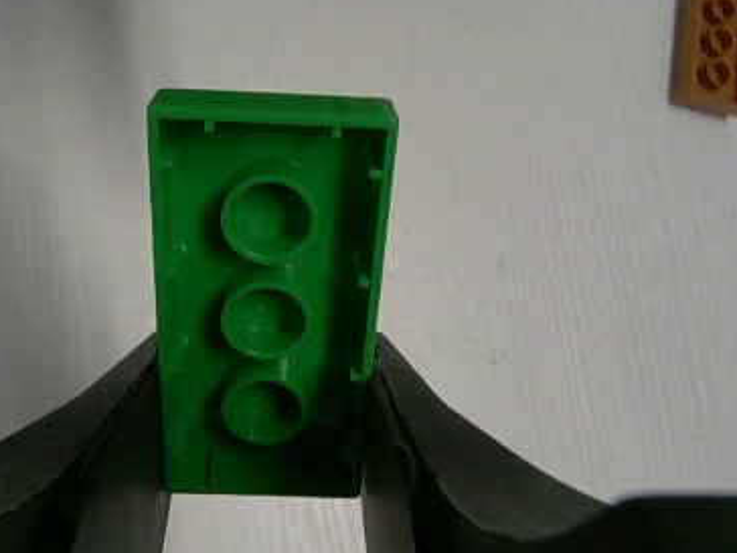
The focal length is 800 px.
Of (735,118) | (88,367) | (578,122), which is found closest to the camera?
(88,367)

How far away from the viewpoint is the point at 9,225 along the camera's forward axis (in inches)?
10.96

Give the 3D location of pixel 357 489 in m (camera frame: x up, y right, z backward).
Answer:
(-0.035, -0.002, -0.131)

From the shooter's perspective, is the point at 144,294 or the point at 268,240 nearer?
the point at 268,240

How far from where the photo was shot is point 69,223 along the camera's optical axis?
0.936 ft

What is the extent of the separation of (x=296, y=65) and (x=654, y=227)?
0.571 ft

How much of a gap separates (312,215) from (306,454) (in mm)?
44

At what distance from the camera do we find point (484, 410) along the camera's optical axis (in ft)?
1.07

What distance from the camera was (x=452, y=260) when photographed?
33.1cm

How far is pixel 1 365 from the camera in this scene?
0.894 feet

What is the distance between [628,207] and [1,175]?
262 millimetres

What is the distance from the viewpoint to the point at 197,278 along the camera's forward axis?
0.11 metres

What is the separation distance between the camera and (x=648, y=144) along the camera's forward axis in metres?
0.37

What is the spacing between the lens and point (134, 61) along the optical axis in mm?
300

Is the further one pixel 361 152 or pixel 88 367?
pixel 88 367

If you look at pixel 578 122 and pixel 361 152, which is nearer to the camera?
pixel 361 152

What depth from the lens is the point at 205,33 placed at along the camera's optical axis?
1.016ft

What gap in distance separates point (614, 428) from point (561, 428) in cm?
2.5

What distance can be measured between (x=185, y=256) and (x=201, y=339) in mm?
14

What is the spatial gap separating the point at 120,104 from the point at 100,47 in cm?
2.4

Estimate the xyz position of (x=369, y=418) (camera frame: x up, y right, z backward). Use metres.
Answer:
(-0.021, 0.000, -0.118)

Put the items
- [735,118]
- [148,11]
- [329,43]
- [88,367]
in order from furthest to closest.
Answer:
[735,118] → [329,43] → [148,11] → [88,367]

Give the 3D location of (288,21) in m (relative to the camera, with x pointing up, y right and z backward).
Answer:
(0.104, -0.033, -0.321)
